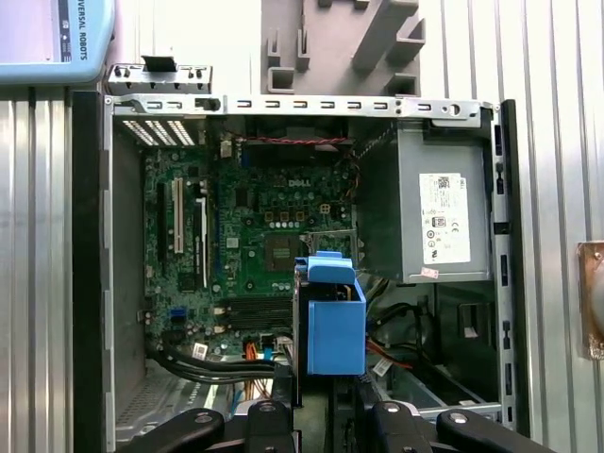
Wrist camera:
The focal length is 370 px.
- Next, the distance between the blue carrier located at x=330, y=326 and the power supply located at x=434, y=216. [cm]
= 22.7
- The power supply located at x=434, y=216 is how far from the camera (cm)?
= 32.0
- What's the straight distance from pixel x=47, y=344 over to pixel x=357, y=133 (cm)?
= 42.0
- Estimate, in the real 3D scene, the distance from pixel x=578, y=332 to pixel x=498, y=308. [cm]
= 29.1
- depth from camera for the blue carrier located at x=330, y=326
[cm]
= 12.3
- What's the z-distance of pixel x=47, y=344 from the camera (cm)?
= 42.8
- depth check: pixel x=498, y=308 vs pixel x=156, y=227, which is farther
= pixel x=156, y=227
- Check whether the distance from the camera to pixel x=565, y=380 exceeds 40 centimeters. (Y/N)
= Y
